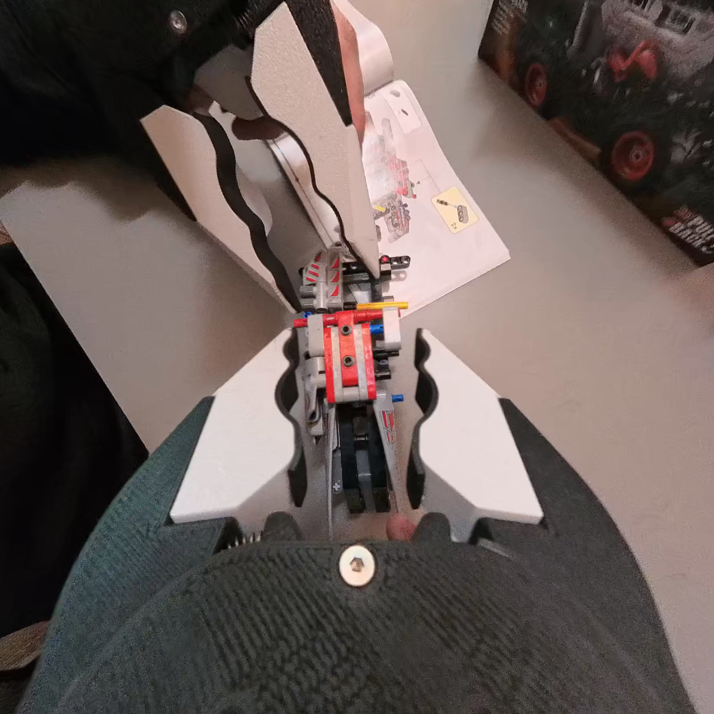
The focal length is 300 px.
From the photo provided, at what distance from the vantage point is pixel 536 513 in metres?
0.06

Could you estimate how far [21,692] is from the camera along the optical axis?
26.4cm

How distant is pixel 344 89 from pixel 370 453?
16.3 centimetres

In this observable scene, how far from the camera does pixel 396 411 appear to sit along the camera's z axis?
9.22 inches

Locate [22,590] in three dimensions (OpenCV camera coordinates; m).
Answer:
(-0.230, 0.161, 0.206)

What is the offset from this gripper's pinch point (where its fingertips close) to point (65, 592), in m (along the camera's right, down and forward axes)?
(-0.048, 0.053, -0.103)

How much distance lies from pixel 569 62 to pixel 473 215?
117mm

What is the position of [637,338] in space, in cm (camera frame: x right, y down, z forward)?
(21.7, -1.4, 23.2)

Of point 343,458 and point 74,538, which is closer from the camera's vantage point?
point 343,458

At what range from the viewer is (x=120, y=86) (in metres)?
0.12

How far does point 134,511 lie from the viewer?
6.1 cm

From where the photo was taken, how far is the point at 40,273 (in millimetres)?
263

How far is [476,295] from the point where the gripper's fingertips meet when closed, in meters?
0.14

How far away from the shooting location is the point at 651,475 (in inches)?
8.59

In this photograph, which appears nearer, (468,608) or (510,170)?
(468,608)

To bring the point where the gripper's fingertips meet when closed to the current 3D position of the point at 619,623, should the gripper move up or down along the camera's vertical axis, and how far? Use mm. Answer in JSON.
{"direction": "down", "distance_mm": 56}

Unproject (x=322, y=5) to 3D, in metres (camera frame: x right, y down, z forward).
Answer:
(-0.012, -0.121, 0.103)

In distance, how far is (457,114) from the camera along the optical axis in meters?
0.27

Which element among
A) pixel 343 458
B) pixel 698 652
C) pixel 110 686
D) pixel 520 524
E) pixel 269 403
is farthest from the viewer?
pixel 698 652

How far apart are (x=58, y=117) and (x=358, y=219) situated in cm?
28.4

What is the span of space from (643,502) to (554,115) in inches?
12.26

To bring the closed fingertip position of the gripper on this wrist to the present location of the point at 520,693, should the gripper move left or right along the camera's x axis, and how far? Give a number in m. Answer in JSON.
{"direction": "right", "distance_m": 0.021}

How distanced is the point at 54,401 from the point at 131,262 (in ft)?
0.43

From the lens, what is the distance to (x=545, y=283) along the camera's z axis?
0.24 m

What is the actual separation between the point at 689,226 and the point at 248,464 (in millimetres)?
336

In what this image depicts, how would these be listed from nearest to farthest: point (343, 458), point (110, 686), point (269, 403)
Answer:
point (110, 686) < point (269, 403) < point (343, 458)

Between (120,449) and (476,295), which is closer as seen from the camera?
(476,295)
